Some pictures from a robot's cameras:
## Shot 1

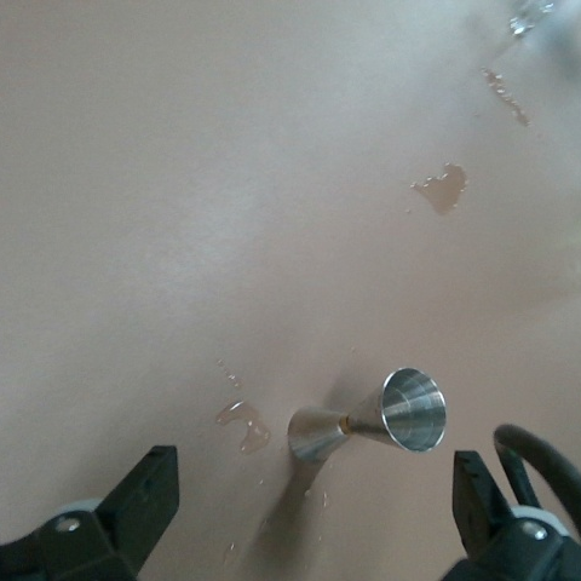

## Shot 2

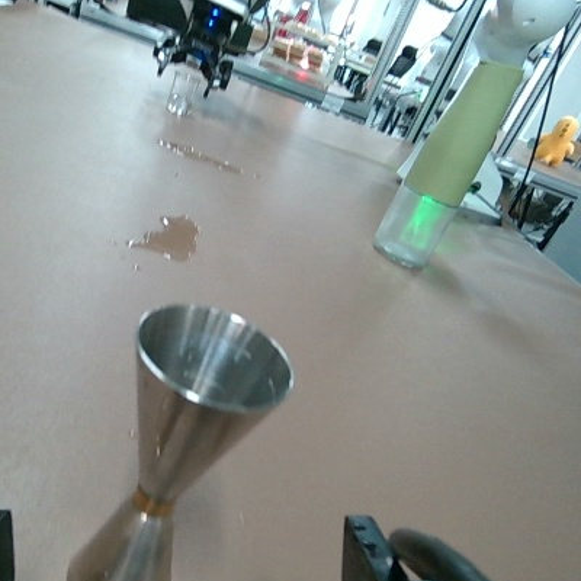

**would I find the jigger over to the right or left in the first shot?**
right

